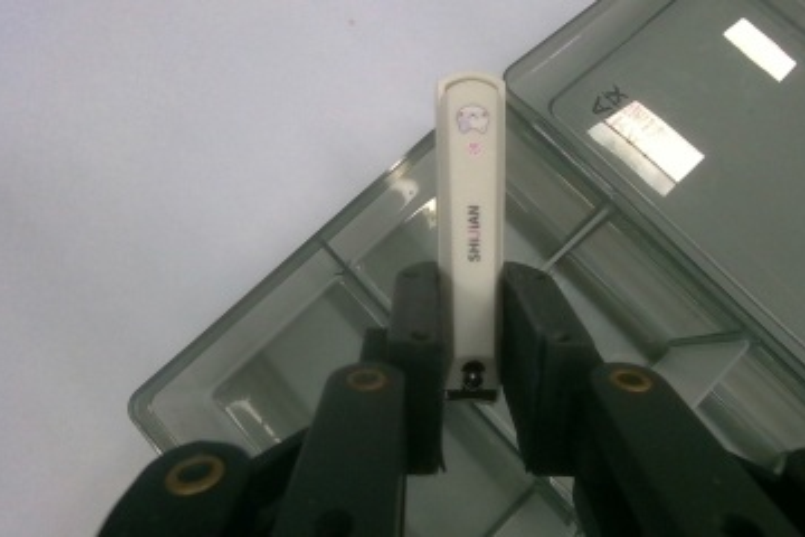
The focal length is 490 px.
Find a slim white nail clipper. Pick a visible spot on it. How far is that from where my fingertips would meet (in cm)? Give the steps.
Where the fingertips would meet: at (462, 296), depth ≈ 11.2 cm
Slim white nail clipper: at (468, 133), depth ≈ 8.4 cm
Ahead = object depth − fingertip depth = 8.4 − 11.2 = -2.8 cm
Right of the fingertips ≈ -0.1 cm
Down from the fingertips ≈ -3.0 cm
Total distance = √(ahead² + right² + down²) = √((-2.8)² + (-0.1)² + (-3.0)²) = 4.1 cm
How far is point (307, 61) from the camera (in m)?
0.188
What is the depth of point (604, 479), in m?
0.063
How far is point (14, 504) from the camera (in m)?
0.156
